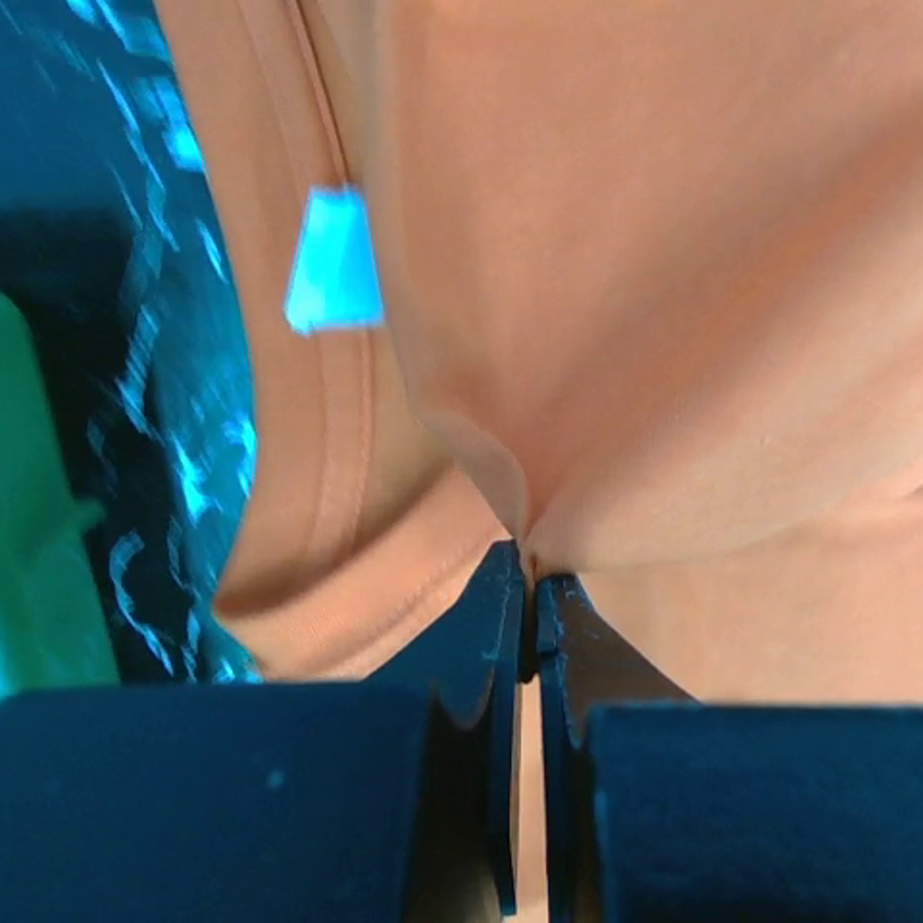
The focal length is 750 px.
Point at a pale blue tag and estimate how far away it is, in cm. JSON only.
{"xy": [333, 293], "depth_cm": 16.8}
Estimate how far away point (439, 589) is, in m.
0.196
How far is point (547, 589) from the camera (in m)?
0.114
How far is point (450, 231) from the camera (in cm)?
16.8
